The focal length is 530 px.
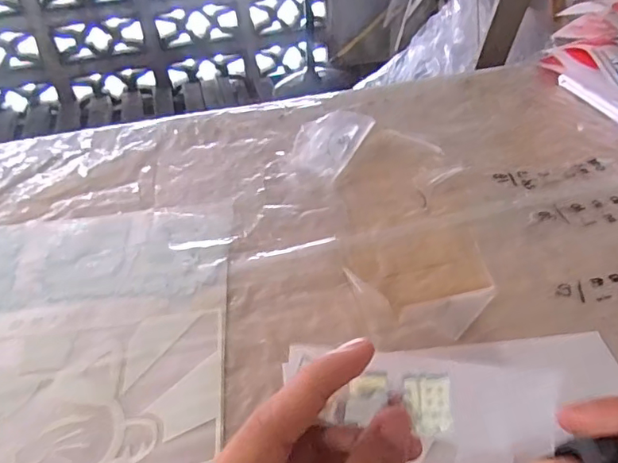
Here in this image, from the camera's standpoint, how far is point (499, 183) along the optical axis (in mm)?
507

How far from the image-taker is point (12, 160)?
57.5 cm

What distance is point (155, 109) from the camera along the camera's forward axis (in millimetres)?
2431

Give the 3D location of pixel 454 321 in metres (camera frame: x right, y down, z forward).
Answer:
(0.107, 0.066, 0.383)

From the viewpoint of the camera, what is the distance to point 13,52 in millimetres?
2323

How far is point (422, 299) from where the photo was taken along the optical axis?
40.5 centimetres

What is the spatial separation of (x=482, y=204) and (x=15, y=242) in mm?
416

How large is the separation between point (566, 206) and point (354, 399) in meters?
0.37

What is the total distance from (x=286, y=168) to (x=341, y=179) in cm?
5.8

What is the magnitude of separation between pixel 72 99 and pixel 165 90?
1.316 feet

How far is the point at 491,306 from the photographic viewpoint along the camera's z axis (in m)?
0.39

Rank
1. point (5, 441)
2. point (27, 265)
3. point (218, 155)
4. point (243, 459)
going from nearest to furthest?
point (243, 459)
point (5, 441)
point (27, 265)
point (218, 155)

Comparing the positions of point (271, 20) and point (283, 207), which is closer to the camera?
point (283, 207)

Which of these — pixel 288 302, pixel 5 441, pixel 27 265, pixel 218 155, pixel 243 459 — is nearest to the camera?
pixel 243 459

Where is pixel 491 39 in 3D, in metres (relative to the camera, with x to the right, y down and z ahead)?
(0.415, -0.436, 1.196)

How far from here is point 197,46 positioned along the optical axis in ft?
8.28

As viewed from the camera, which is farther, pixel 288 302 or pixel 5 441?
pixel 288 302

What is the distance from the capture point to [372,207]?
49.2 centimetres

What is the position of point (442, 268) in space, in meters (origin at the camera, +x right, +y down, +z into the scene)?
(0.110, 0.030, 0.430)

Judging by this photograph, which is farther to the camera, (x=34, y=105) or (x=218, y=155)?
(x=34, y=105)

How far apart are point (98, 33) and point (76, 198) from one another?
2152 millimetres

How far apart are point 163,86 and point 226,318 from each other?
2355 mm

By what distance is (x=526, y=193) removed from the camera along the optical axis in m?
0.49
